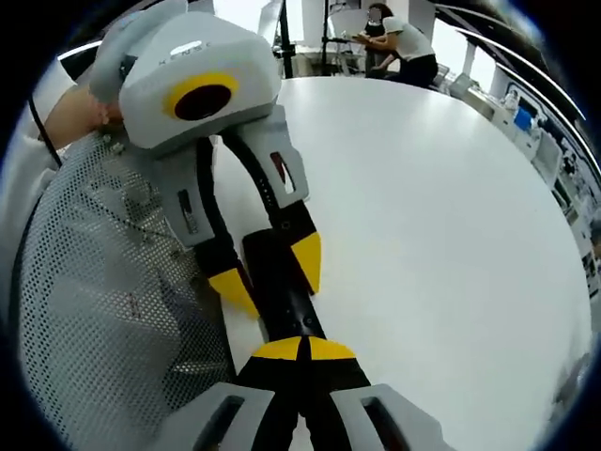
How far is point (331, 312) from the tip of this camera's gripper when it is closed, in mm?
23

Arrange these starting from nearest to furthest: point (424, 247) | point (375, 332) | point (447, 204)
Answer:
point (375, 332) < point (424, 247) < point (447, 204)

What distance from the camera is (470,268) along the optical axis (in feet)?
0.514

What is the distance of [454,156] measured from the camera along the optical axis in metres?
0.259

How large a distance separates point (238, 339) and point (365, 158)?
0.255 meters

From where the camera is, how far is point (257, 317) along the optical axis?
14.5 centimetres

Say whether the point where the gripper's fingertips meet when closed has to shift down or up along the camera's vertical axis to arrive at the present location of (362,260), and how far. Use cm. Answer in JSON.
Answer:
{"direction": "up", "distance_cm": 3.8}

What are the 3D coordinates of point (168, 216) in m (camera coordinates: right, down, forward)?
(-0.080, -0.015, 0.099)

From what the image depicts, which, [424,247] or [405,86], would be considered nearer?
[424,247]

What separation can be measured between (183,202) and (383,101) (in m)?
0.510

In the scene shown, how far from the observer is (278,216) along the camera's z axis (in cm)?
12.2

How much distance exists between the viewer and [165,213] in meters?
0.098

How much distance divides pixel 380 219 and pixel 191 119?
18.2cm

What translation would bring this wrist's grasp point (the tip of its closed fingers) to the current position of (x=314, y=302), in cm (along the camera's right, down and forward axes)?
(-0.2, -0.7, 2.4)

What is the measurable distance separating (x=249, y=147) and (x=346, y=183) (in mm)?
138

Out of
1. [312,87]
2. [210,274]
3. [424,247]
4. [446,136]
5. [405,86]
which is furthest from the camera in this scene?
[405,86]

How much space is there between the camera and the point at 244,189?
0.215m

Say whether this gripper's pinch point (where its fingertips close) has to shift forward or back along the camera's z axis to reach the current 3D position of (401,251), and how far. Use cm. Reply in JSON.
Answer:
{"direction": "forward", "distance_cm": 4.4}

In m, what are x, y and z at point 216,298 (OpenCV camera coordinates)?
(-0.073, 0.049, 0.154)

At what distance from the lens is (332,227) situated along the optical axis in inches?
7.33

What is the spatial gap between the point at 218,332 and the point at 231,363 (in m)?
0.028

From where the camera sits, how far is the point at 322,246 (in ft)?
0.579

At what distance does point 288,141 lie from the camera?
0.110 m

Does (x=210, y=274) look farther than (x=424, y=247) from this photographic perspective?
No

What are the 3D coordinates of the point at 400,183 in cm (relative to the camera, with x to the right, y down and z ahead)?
(12.2, -7.2, 21.6)

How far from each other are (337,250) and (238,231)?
0.096 metres

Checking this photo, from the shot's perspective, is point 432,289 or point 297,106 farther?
point 297,106
